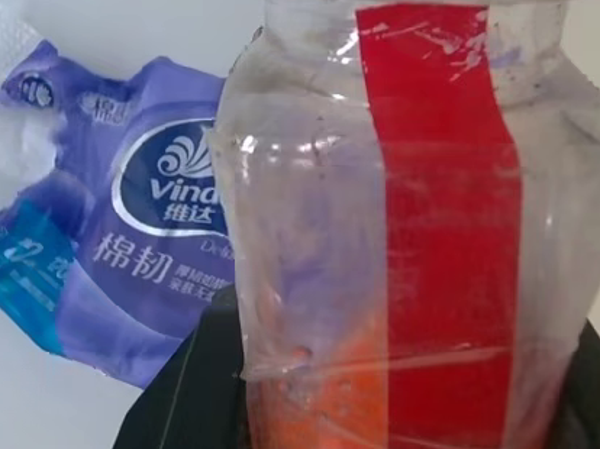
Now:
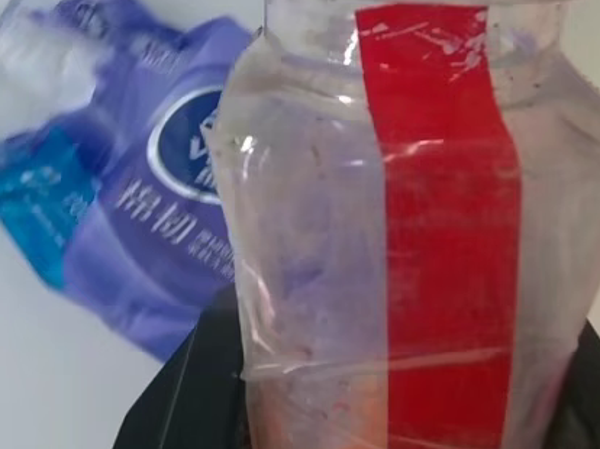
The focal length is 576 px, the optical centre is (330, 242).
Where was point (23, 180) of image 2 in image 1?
[7, 256]
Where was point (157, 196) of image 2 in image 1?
[131, 242]
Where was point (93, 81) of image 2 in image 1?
[53, 148]
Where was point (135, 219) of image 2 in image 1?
[116, 267]
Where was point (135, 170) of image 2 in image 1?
[106, 222]
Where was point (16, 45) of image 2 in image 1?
out of view
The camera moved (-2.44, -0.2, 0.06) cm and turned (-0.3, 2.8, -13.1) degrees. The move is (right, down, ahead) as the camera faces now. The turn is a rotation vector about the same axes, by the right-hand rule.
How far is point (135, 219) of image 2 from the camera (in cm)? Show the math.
Same point in image 1: (116, 267)
Lens distortion: small
With the camera's turn undone = (116, 267) rotated by (0.3, -2.8, 13.1) degrees = (84, 211)
Parallax in x = 84 - 135 = -51 px
Pixels from centre = 84 - 330 = -246 px
Depth = (focal length * move right - pixels from centre * move ahead) / parallax = (576 * (-2.44) - (-246) * 0.06) / (-51) = (-1405.44 - (-14.76)) / (-51) = -1390.68 / (-51) = 27.3 cm
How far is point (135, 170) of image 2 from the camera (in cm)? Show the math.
Same point in image 1: (106, 222)
Lens distortion: small
With the camera's turn undone = (106, 222) rotated by (0.3, -2.8, 13.1) degrees = (84, 164)
Parallax in x = 84 - 135 = -51 px
Pixels from centre = 84 - 330 = -246 px
Depth = (focal length * move right - pixels from centre * move ahead) / parallax = (576 * (-2.44) - (-246) * 0.06) / (-51) = (-1405.44 - (-14.76)) / (-51) = -1390.68 / (-51) = 27.3 cm
